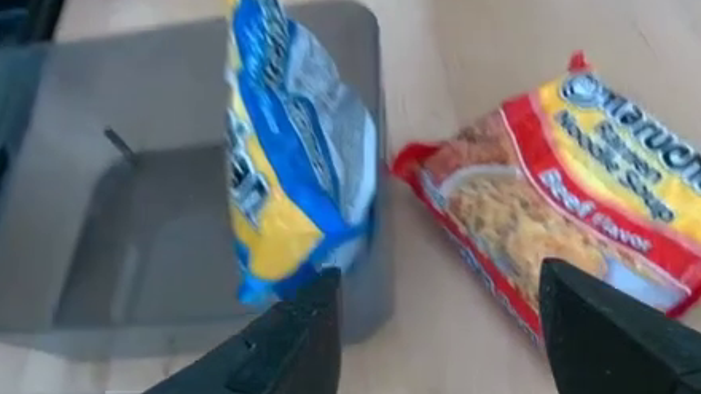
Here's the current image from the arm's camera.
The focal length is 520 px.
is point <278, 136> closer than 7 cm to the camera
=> no
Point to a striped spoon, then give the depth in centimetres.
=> I can't tell, because I don't see any striped spoon.
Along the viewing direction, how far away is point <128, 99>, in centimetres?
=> 28.9 cm.
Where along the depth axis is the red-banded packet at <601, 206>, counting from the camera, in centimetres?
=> The depth is 20.8 cm.
